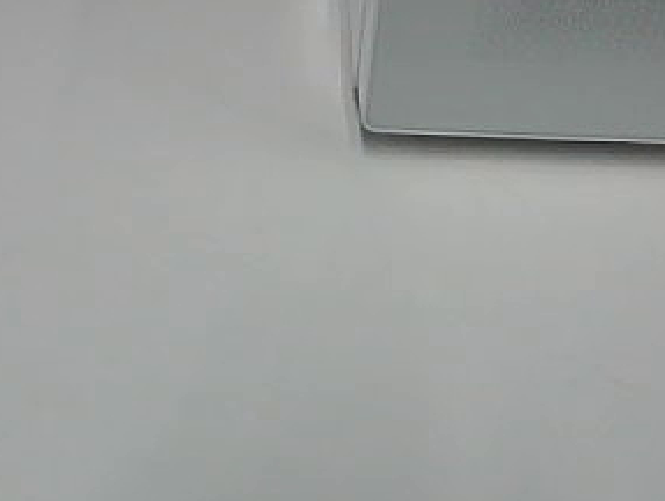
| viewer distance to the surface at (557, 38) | 49 cm |
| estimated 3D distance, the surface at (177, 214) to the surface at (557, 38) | 18 cm |
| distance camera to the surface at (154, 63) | 59 cm |
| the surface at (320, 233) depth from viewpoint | 51 cm |
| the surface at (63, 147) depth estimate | 54 cm |
